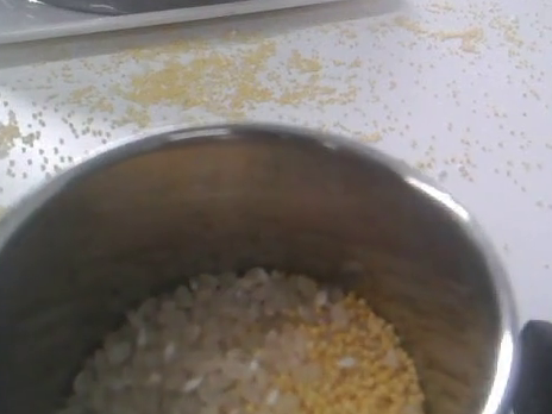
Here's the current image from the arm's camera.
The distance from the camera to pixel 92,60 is 0.267 m.
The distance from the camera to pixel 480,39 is 0.312 m.
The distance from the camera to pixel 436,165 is 0.223 m.
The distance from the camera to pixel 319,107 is 0.249 m.
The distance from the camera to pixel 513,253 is 0.189 m.
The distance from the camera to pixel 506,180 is 0.219 m.
